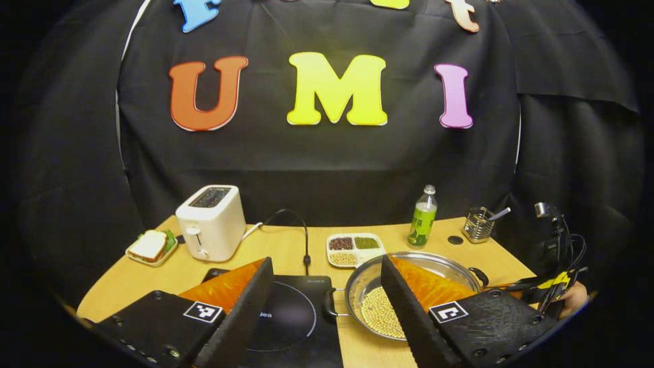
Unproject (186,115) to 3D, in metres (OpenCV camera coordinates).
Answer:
(-0.501, -0.261, 0.611)

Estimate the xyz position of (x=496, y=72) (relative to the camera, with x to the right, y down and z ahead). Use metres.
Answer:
(0.724, -0.518, 0.578)

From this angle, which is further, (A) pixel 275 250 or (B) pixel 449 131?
(B) pixel 449 131

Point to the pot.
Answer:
[361,287]

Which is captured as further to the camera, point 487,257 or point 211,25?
point 211,25

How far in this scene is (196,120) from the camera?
2.051 feet

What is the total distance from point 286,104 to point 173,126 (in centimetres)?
43.0

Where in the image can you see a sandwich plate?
(151, 247)

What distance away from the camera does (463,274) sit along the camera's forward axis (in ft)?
1.149

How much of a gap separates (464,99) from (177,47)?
45.24 inches

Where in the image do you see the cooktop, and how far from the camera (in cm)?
(293,319), 28.3 cm

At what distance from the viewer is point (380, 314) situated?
11.74 inches

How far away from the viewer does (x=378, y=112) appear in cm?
69.5

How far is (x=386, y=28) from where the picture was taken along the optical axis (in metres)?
0.578

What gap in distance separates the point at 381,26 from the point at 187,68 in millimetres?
744

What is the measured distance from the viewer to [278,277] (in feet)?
1.320

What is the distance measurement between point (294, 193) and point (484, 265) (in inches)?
25.45

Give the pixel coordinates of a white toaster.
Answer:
(211, 223)

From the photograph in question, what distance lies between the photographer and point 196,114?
0.619m

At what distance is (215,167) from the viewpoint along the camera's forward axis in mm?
683

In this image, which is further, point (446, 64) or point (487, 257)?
point (446, 64)
